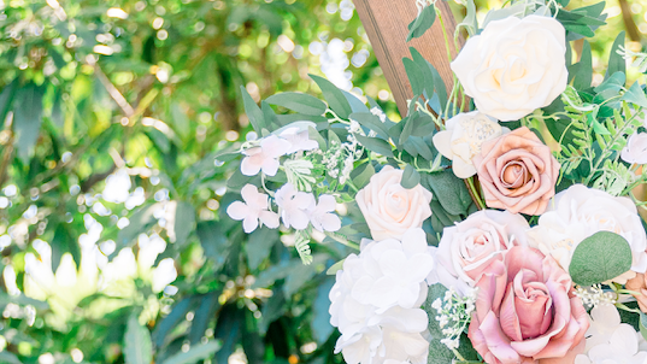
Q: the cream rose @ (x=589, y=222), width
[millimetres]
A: That'd be about 79 mm.
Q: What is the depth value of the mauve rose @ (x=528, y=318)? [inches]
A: Its depth is about 57.1 in.
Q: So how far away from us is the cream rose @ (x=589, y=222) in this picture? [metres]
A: The cream rose @ (x=589, y=222) sits about 1.498 m away.
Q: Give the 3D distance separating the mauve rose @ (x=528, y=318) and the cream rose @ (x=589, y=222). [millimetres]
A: About 98 mm.
